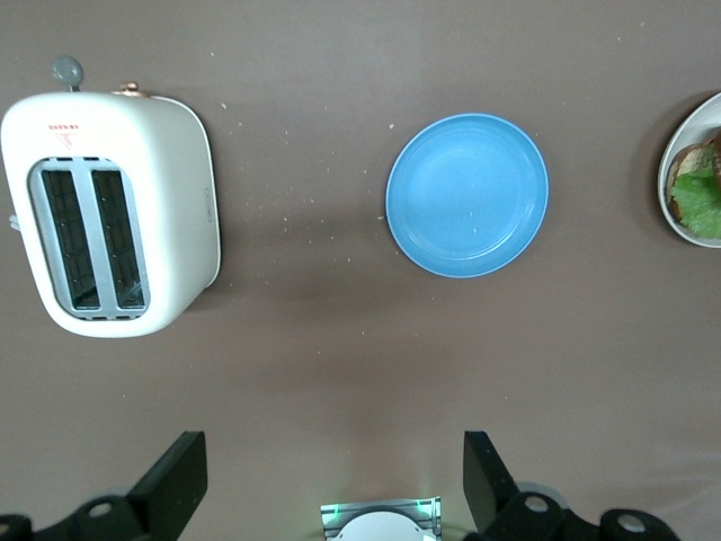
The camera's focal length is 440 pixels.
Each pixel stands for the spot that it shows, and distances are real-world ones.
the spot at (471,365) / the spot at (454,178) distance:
10.5 in
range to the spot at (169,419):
25.0 in
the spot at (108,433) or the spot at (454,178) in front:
the spot at (454,178)
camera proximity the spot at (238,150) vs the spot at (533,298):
the spot at (238,150)
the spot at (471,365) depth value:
24.6 in
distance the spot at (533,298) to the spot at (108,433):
25.3 in
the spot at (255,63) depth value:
19.2 in
